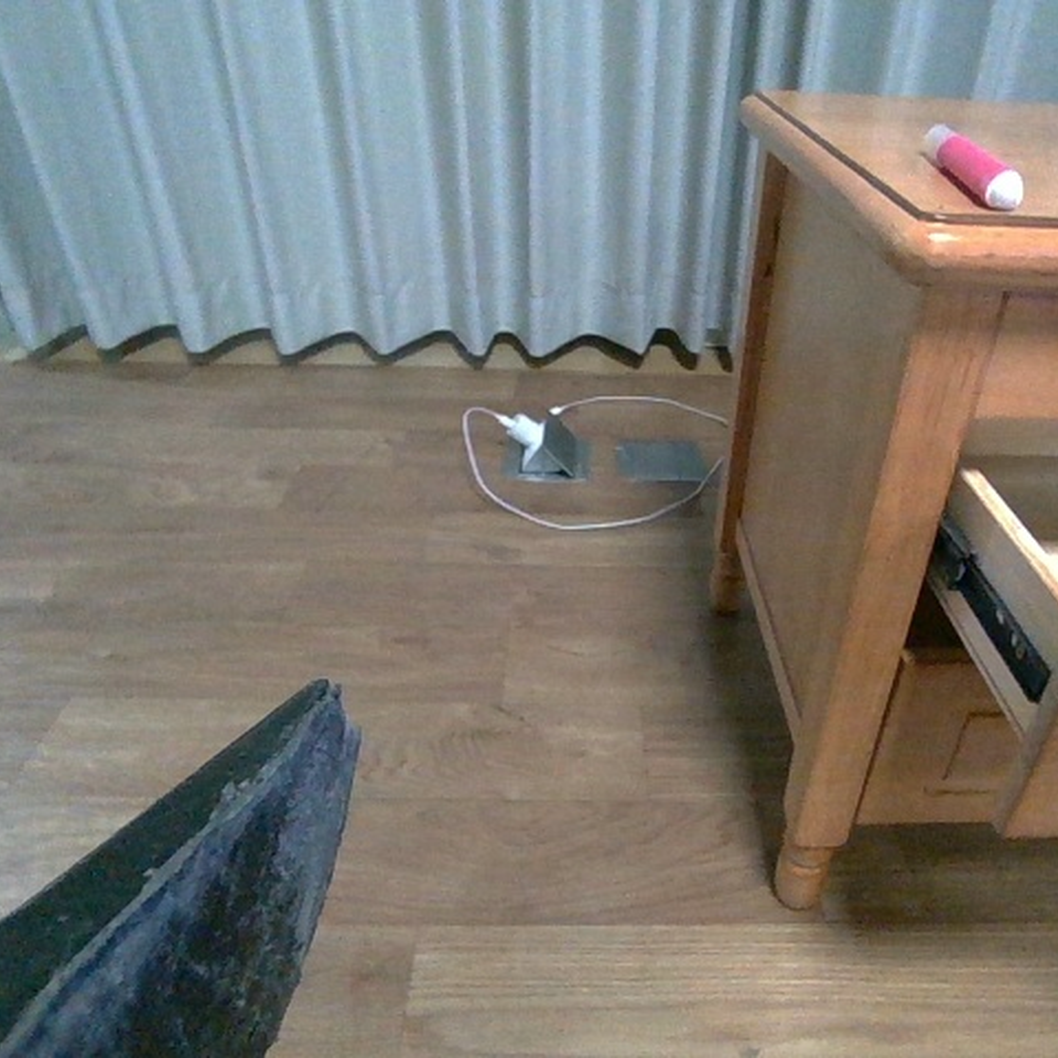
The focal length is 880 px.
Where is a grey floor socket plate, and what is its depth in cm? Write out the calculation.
Location: (644, 461)
Endpoints: (618, 461), (704, 461)
Apparent span = 704 - 618 = 86 px
Physical span ≈ 12.2 cm
Depth = focal length × physical span / apparent span = 880 × 12.2 / 86 = 124.8 cm
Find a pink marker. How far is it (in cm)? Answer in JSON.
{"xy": [986, 177], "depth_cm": 36.9}
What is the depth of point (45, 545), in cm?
102.3
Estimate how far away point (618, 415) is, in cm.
136.6
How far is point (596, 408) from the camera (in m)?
1.386
